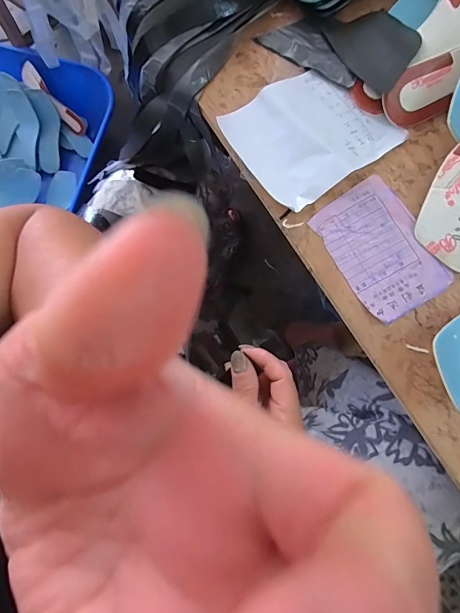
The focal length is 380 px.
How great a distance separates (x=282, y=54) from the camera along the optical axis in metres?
0.388

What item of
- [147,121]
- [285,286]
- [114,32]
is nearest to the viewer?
[147,121]

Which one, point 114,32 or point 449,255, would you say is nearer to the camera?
point 449,255

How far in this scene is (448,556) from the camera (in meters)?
0.442

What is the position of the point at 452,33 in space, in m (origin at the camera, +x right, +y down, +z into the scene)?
(0.231, -0.284, 0.351)

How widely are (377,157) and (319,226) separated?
99mm

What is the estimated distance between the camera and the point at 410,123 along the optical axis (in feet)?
1.228

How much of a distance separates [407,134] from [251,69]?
0.604 ft

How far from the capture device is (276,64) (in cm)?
39.0

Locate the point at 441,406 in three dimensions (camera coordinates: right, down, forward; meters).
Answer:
(0.192, 0.088, 0.347)

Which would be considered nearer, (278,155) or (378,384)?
(278,155)

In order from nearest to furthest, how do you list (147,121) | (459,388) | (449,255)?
(459,388)
(449,255)
(147,121)

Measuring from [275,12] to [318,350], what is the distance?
1.834 feet

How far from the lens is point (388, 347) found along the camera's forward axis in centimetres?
35.4

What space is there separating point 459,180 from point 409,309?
0.131 meters

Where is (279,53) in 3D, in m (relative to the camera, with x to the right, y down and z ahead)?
(0.055, -0.285, 0.389)

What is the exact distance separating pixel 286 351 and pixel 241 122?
74.7 cm

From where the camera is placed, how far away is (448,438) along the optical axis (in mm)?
344

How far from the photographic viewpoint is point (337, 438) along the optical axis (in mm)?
517

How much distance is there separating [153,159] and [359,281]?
36.7cm

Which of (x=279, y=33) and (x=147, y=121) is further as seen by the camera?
(x=147, y=121)

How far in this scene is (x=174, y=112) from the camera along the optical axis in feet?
1.357

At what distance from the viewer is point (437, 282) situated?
14.13 inches
